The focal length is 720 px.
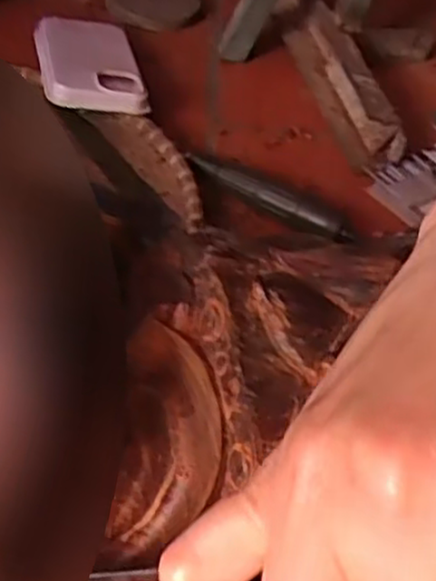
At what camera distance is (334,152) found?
2.243ft

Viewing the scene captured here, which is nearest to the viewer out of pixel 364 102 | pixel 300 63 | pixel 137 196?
pixel 137 196

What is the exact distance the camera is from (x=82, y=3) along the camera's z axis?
81.8 cm

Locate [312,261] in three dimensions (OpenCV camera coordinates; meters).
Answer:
(0.033, -0.009, 0.260)

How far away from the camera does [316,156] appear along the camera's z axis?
0.67 meters

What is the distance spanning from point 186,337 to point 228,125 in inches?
18.47

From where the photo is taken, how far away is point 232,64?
76.4 centimetres

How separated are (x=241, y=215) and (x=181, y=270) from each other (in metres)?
0.35

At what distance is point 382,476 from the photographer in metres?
0.12

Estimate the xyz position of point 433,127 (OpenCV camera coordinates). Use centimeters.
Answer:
(20.1, -15.0, 73.2)

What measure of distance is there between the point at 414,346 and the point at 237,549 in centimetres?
5.4

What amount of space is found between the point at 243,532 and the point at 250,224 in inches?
18.29

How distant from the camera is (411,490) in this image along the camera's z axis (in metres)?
0.12

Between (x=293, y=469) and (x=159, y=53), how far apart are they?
68.4 cm

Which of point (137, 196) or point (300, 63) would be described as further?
point (300, 63)

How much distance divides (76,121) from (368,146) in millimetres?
261

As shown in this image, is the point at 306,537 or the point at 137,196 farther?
the point at 137,196

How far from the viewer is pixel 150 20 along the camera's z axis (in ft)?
2.57

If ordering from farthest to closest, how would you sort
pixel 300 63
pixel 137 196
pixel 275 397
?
pixel 300 63, pixel 137 196, pixel 275 397

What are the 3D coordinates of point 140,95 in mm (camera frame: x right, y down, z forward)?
(-67, -165, 642)

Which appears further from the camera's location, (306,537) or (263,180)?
(263,180)

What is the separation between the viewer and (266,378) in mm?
219

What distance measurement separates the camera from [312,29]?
2.566ft
